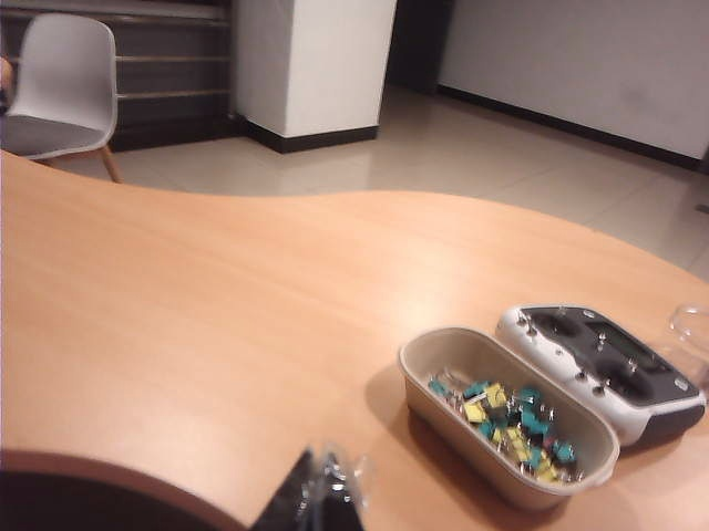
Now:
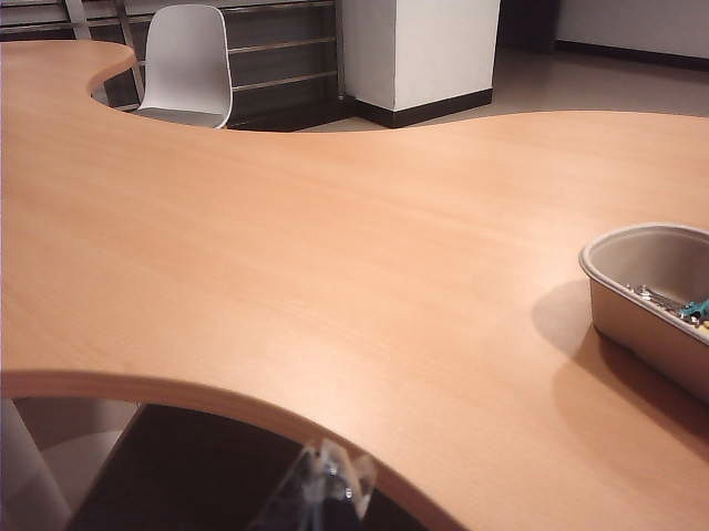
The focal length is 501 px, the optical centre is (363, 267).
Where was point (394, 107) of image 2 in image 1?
[284, 133]
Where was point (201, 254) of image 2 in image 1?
[86, 327]
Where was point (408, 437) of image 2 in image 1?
[258, 499]
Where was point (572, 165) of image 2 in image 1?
[416, 249]
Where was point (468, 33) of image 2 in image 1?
[357, 73]
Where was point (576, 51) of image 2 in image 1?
[454, 97]
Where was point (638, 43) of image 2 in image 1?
[506, 98]
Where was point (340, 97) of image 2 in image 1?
[230, 116]
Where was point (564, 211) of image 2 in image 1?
[403, 295]
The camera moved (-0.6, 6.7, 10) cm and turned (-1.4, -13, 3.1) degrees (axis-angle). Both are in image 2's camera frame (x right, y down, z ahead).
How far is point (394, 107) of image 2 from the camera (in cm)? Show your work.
Same point in image 1: (284, 133)
Lens distortion: small
Without the rotation = (284, 133) rotated by (1.4, 13, -3.1) degrees = (391, 123)
Disparity in y = 123 - 107 = 16 px
Pixels from centre = 123 - 267 = -144 px
Depth = (focal length * move down - pixels from centre * move ahead) / disparity = (501 * 6.7 - (-144) * 10) / 16 = (3356.7 - (-1440)) / 16 = 4796.7 / 16 = 299.8 cm
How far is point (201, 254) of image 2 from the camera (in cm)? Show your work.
Same point in image 1: (86, 327)
Lens distortion: small
Without the rotation = (86, 327) rotated by (1.4, 13, -3.1) degrees = (223, 320)
Disparity in y = 320 - 254 = 66 px
Pixels from centre = 320 - 267 = 53 px
Depth = (focal length * move down - pixels from centre * move ahead) / disparity = (501 * 6.7 - 53 * 10) / 66 = (3356.7 - 530) / 66 = 2826.7 / 66 = 42.8 cm
